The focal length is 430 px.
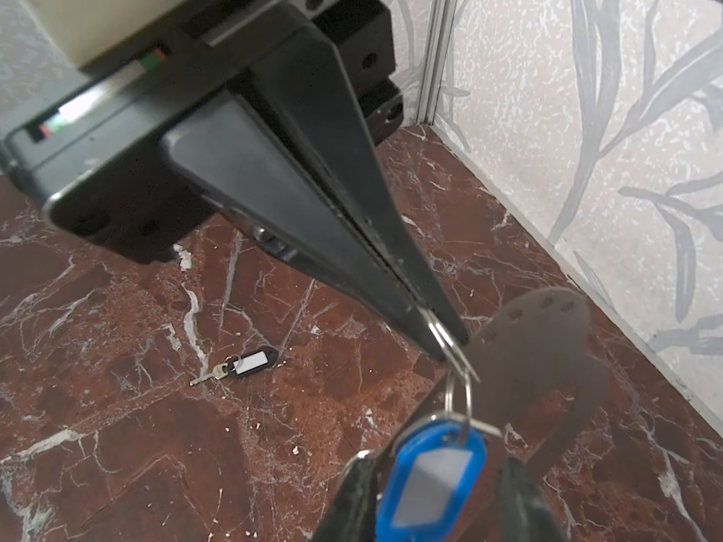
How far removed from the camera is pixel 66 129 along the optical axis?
0.102 metres

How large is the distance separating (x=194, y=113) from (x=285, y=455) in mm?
363

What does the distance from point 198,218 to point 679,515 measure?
485mm

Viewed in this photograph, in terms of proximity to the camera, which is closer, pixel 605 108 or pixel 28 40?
pixel 605 108

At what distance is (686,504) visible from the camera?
38.6cm

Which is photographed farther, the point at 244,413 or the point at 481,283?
the point at 481,283

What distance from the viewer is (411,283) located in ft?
0.338

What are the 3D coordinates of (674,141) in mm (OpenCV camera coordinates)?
(365, -141, 435)

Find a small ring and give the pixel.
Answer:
(449, 350)

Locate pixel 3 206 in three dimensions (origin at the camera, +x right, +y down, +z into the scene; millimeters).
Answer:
(-427, -78, 598)

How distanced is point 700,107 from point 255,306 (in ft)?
1.769

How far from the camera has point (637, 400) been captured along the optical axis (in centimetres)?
45.5

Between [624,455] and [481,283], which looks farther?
[481,283]

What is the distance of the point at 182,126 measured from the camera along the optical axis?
10.0cm

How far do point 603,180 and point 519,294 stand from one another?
188 millimetres

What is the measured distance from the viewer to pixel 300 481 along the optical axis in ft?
1.305

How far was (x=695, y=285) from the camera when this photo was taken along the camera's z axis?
453mm

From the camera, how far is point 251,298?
0.525m
